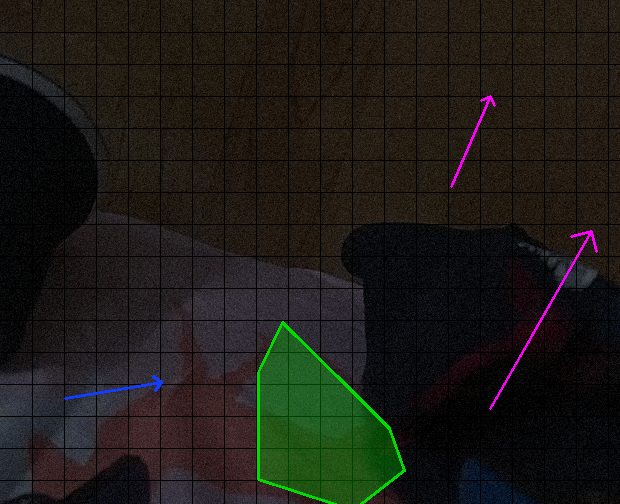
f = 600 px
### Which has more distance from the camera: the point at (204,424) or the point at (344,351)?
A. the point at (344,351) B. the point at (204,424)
A. the point at (344,351)

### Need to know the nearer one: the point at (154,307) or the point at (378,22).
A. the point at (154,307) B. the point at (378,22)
A. the point at (154,307)

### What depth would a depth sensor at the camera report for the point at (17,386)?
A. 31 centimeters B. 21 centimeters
B. 21 centimeters

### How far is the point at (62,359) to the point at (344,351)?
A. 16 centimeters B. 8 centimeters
A. 16 centimeters

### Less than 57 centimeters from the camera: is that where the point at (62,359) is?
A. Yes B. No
A. Yes

